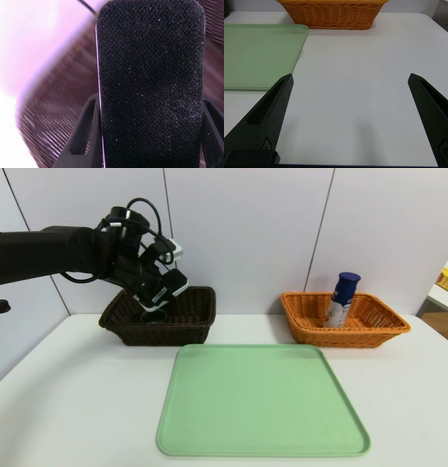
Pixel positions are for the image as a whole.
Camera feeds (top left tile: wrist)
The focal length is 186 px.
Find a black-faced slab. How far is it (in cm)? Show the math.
Pixel: (151, 86)
Endpoints: (99, 101), (202, 101)
Size in pixels = 202 - 99 = 103 px
Physical size ≈ 5.5 cm
Distance = focal length · physical size / size in pixels = 186 · 5.5 / 103 = 9.9 cm
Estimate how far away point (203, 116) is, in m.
0.11
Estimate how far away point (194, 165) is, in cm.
10.6
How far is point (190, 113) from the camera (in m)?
0.10
